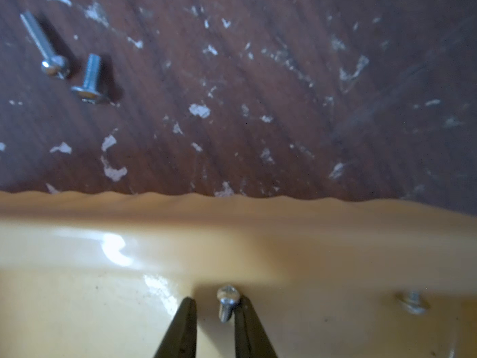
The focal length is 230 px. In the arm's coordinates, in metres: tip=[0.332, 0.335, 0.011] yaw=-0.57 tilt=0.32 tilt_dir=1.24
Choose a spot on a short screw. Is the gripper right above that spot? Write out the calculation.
Short screw: at (86, 91)
Where the gripper would land: (212, 314)
Gap right in the picture ≈ -0.044 m
Gap up in the picture ≈ 0.082 m
Picture right, in the arm's axes = (cos(yaw), sin(yaw)) = (cos(-0.57), sin(-0.57)) = (0.842, -0.540)
Picture up, in the arm's axes = (-sin(yaw), cos(yaw)) = (0.540, 0.842)
Move = gap right · picture right + gap up · picture up = -0.044 · (0.842, -0.540) + 0.082 · (0.540, 0.842) = (0.007, 0.093) m
Goal = tip + move = (0.332, 0.335) + (0.007, 0.093) = (0.339, 0.428) m
Length of the move = √(0.007² + 0.093²) = 0.093 m
Lined up (within 0.02 m)? 0.093 ≥ 0.02, so no
